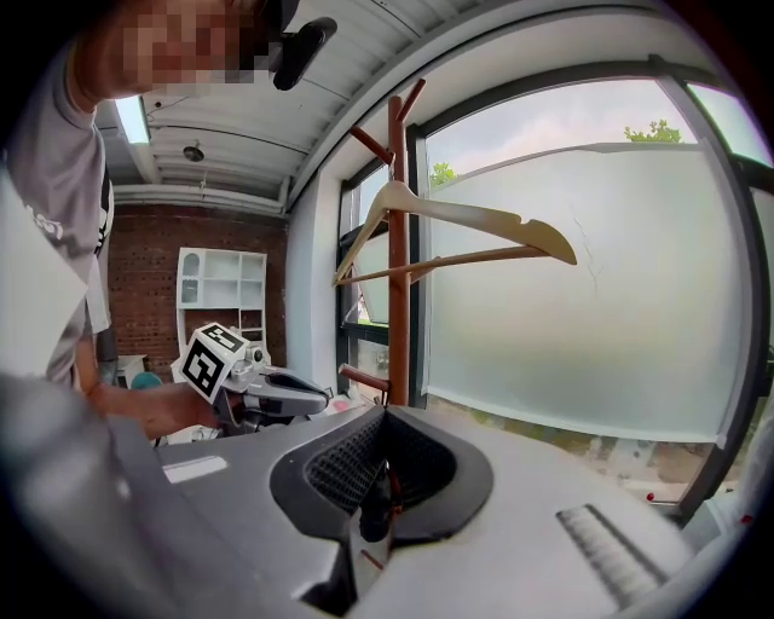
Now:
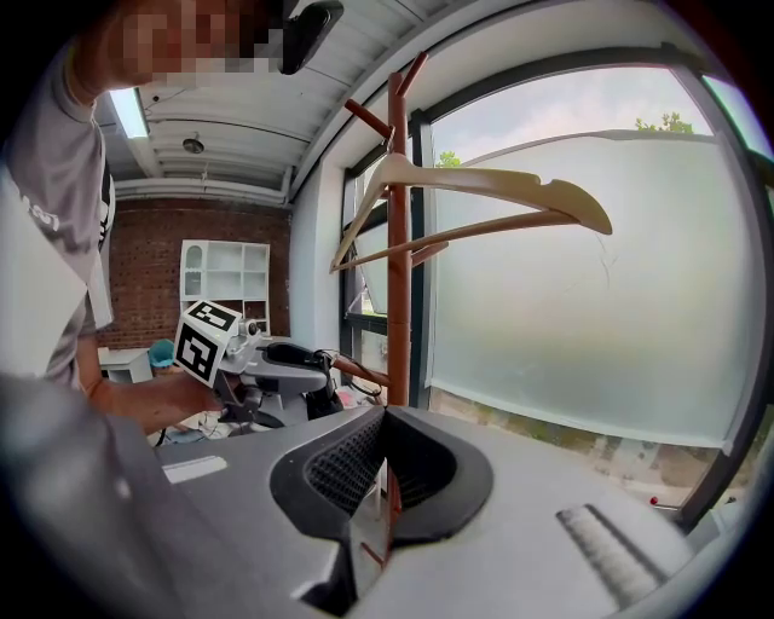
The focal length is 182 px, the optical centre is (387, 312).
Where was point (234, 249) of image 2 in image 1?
[231, 258]
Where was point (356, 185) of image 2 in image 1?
[352, 197]
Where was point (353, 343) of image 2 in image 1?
[349, 352]
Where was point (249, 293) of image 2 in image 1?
[246, 301]
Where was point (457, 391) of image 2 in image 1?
[453, 398]
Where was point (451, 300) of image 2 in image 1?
[446, 310]
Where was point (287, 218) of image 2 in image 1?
[283, 227]
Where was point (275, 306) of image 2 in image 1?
[271, 315]
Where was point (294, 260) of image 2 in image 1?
[291, 270]
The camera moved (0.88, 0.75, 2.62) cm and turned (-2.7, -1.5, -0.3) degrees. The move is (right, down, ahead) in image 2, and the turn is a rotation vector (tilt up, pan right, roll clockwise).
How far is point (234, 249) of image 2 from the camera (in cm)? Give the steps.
Match in image 1: (231, 258)
Lens distortion: too large to triangulate
Depth ~ 171.3 cm
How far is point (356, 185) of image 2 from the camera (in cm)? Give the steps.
Match in image 1: (352, 197)
Lens distortion: too large to triangulate
Depth ~ 167.4 cm
